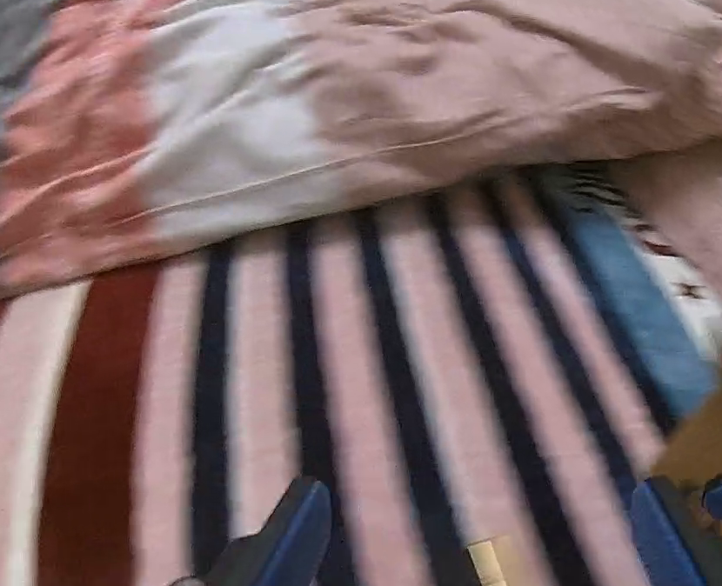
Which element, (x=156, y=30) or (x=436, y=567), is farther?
(x=156, y=30)

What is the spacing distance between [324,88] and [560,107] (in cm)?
21.5

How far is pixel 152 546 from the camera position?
0.890 feet

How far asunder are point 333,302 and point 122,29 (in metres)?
0.359

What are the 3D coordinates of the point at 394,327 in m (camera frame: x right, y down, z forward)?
(0.026, 0.027, 0.413)

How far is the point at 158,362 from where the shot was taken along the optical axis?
37.1cm

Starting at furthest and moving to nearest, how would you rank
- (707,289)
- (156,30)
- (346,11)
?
1. (346,11)
2. (707,289)
3. (156,30)

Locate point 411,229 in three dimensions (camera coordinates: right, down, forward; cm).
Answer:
(4.7, -6.1, 51.1)

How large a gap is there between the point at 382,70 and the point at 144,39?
0.225m

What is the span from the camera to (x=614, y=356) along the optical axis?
403 mm

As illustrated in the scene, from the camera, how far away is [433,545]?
286mm

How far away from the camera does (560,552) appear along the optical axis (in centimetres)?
28.1

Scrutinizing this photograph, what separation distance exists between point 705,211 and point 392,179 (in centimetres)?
34.5

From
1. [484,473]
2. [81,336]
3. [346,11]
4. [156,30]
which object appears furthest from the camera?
[346,11]

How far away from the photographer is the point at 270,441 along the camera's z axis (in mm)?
332

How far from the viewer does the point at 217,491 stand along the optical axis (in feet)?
0.993

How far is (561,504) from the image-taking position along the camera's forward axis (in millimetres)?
306

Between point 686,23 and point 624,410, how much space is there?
370 mm

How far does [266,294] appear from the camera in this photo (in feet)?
1.411

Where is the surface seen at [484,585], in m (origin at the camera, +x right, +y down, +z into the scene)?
(0.065, 0.168, 0.267)

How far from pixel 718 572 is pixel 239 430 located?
12.08 inches

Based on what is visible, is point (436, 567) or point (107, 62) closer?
point (436, 567)
